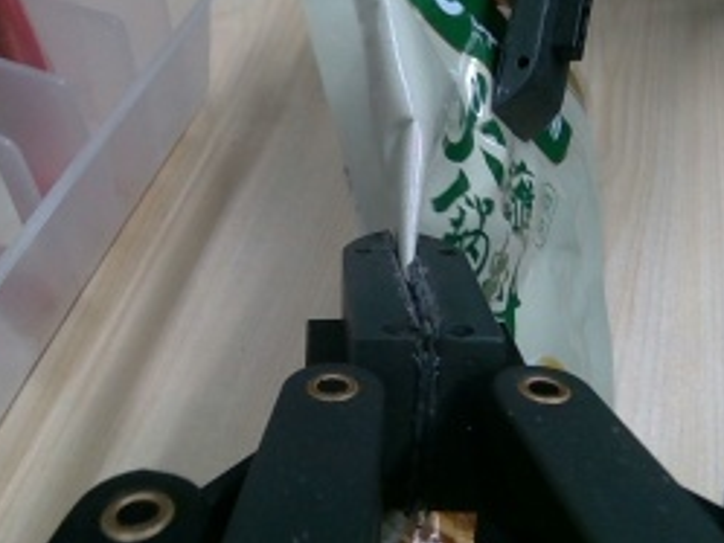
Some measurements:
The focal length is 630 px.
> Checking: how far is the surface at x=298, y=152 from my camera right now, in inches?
9.2 in.
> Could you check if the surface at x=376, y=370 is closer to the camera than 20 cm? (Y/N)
Y.
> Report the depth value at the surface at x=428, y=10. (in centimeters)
12.6 cm.
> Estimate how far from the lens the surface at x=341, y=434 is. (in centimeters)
6.3 cm.
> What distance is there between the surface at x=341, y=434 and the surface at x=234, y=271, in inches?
5.8 in.
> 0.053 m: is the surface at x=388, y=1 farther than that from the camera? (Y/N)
Y.
